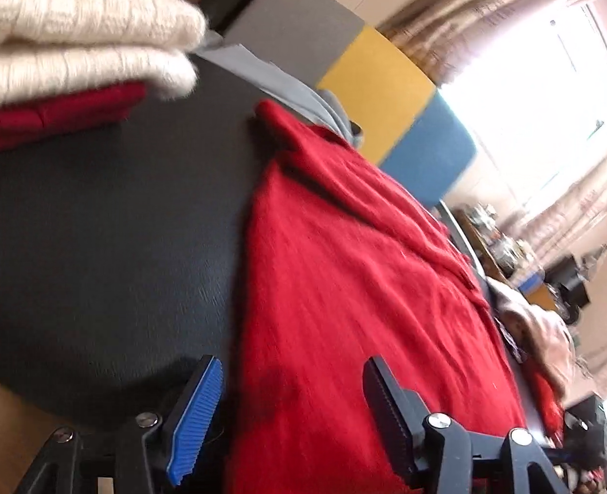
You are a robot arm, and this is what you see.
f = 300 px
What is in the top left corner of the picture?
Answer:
A stack of folded knitted clothes
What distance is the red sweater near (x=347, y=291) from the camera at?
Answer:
Roughly 216 millimetres from the viewpoint.
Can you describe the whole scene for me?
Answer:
A red garment is spread out on a black surface, with a stack of folded cream and red knitwear to the left and a grey cloth behind. Dark gripper parts show along the bottom edge. In the background there are grey, yellow and blue panels, a bright window with curtains, and some clutter on the right.
